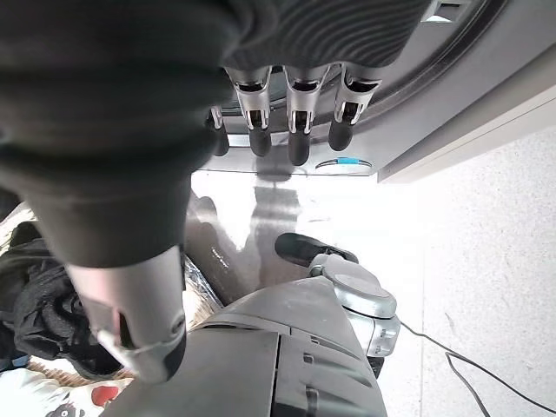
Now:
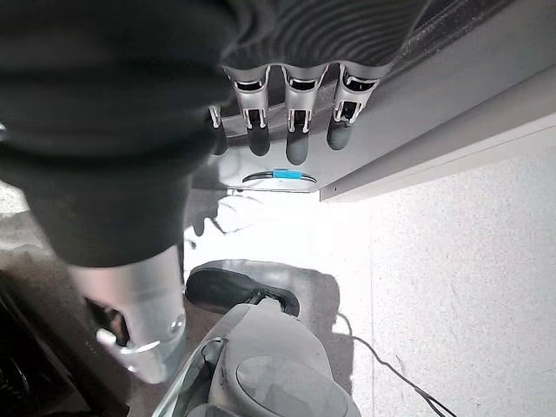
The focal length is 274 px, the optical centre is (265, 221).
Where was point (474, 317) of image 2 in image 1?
[529, 288]
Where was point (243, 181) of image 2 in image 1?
[316, 167]
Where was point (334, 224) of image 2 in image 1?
[390, 201]
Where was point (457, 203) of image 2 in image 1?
[514, 183]
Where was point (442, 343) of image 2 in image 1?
[493, 308]
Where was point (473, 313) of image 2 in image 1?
[527, 284]
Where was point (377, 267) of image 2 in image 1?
[429, 238]
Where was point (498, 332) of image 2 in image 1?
[554, 304]
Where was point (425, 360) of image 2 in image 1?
[474, 321]
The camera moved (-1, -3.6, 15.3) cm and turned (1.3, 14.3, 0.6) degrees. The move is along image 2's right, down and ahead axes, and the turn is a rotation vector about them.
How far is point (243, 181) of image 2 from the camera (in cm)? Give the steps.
Match in image 1: (316, 167)
Lens distortion: small
Corrected for the turn = (316, 167) rotated by (-1.3, -14.3, -0.6) degrees = (246, 174)
Shift in y = 174 - 181 = -7 px, too small to triangulate
Depth by eye ≈ 40.8 cm
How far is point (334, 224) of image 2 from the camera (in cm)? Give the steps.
Match in image 1: (390, 201)
Lens distortion: small
Corrected for the turn = (390, 201) rotated by (-1.3, -14.3, -0.6) degrees = (314, 208)
Shift in x = 314 - 334 = -20 px
Pixels from centre = 314 - 265 = 49 px
Depth = (focal length × move right - pixels from centre × move ahead) / shift = (274 × (-1) - 49 × 15.3) / (-20) = (-274 - 749.7) / (-20) = -1023.7 / (-20) = 51.2 cm
